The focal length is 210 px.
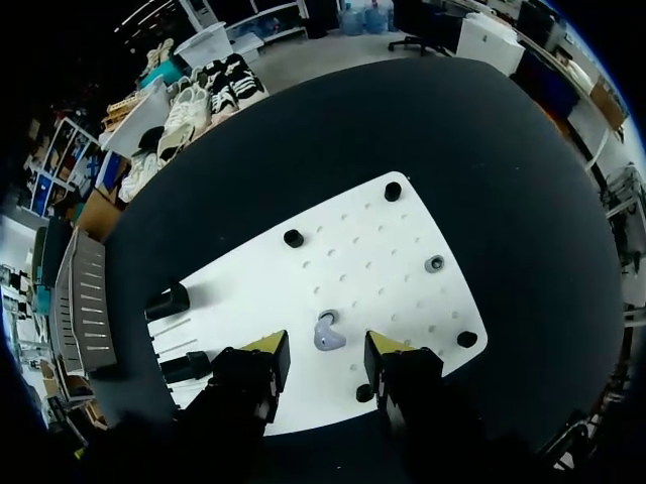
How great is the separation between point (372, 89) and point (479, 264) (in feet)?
0.73

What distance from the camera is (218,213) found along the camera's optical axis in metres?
0.19

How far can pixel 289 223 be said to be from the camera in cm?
16.2

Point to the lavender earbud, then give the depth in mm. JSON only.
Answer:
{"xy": [325, 335], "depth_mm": 111}

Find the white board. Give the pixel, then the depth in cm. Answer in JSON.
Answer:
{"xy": [395, 252], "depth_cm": 14.4}

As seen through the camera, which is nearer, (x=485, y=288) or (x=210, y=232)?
(x=485, y=288)

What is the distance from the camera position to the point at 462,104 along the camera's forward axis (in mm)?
174

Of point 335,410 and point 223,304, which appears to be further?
point 223,304

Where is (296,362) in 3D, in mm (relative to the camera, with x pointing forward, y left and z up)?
(138, 22, -79)

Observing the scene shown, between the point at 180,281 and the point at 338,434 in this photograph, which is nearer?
the point at 338,434

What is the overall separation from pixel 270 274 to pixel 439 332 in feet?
0.43

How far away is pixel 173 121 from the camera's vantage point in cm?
50.8

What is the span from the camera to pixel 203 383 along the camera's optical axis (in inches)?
5.67

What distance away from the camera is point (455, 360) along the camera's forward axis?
11.9 cm

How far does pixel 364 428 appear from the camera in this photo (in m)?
0.12

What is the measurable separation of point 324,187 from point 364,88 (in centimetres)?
15.4

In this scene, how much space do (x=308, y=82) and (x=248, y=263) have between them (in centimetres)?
24.6

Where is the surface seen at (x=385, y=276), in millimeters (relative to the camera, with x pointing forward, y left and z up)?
(142, -39, -16)

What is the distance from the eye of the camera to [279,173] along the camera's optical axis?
184 millimetres
